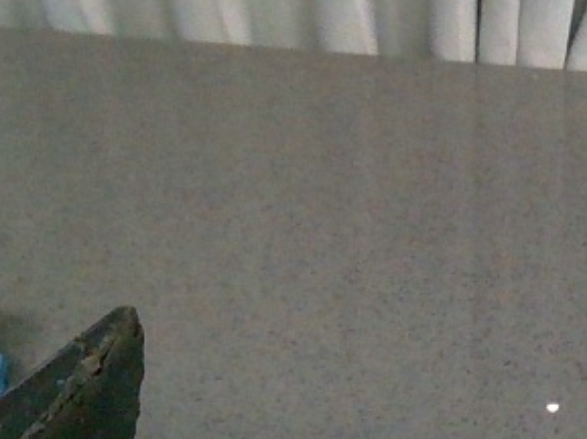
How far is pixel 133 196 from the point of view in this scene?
54.9 cm

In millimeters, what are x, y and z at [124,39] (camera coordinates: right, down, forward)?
(-150, -164, 750)

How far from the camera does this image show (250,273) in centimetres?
47.2

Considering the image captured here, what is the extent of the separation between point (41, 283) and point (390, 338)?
205 millimetres

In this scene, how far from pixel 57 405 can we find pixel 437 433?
306 millimetres

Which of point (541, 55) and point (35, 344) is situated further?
point (541, 55)

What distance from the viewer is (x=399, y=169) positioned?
1.767 ft

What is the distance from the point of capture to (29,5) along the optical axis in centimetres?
80.1

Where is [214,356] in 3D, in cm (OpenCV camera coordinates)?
(-3.8, 6.8, 42.3)

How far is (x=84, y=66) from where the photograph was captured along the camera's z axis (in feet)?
2.344

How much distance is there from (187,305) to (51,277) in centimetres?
8.9

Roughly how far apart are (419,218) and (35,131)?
1.007 ft

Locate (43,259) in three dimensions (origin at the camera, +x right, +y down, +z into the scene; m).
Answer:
(-0.144, 0.022, 0.504)

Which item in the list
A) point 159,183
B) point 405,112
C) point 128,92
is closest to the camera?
point 159,183

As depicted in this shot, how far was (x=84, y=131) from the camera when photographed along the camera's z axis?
623mm

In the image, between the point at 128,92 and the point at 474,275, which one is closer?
the point at 474,275

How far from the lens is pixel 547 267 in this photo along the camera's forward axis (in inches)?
17.47

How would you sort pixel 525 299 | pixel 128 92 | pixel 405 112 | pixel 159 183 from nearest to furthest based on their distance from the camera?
pixel 525 299, pixel 159 183, pixel 405 112, pixel 128 92

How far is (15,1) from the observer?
2.653ft

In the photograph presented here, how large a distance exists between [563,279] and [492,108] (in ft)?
0.634

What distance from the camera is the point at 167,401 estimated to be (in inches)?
15.89

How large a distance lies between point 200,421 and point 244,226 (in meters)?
0.148
